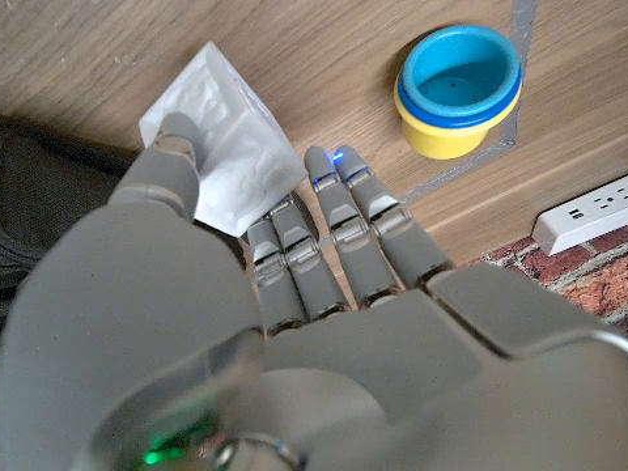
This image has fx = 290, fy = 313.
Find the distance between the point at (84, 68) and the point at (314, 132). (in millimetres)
181

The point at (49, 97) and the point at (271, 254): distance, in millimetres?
207

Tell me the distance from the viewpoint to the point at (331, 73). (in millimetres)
243

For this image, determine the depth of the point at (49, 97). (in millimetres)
198

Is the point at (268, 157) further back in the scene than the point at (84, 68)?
No.

